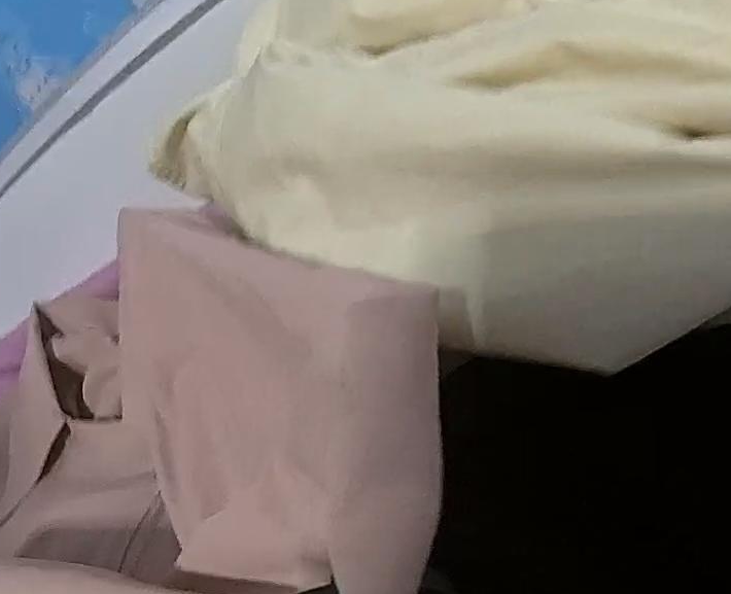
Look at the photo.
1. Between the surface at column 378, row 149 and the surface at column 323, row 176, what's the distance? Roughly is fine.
2cm
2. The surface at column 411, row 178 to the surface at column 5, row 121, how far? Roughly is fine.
32cm
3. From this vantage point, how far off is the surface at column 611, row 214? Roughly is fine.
11cm
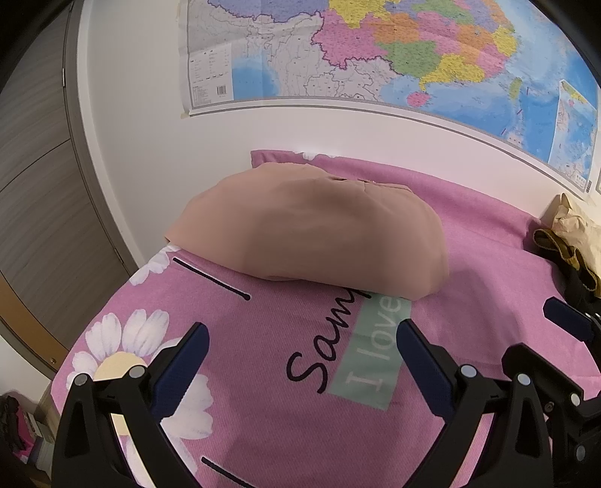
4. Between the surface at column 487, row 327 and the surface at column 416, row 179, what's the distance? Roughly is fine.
27cm
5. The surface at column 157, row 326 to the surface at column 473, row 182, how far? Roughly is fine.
50cm
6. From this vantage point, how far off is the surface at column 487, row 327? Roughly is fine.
17cm
